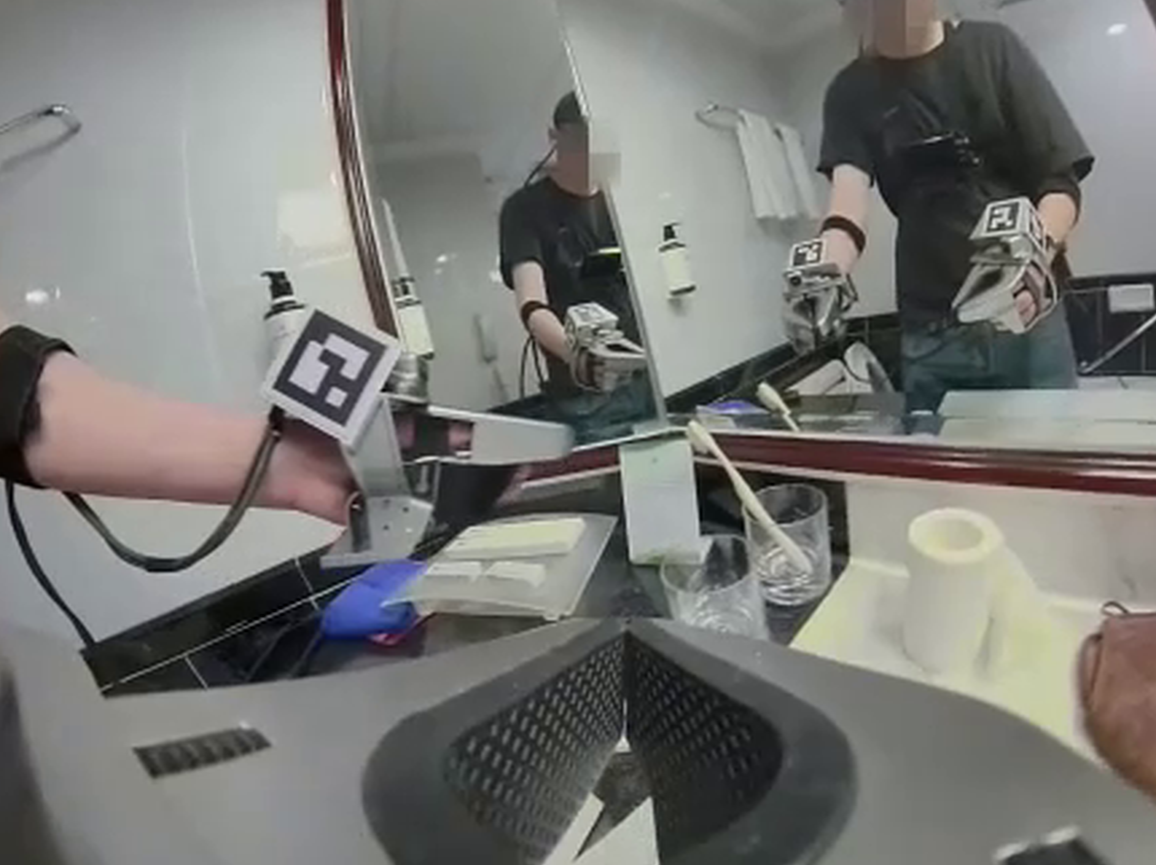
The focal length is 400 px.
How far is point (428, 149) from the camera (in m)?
1.560
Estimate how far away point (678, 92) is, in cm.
99.2
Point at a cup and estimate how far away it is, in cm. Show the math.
Location: (737, 611)
Endpoints: (670, 607), (756, 582)
Apparent span = √((756 - 670)² + (607 - 582)²) = 90 px
Real span ≈ 6.7 cm
Depth = focal length × real span / apparent span = 400 × 6.7 / 90 = 29.8 cm
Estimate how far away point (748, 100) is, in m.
1.216
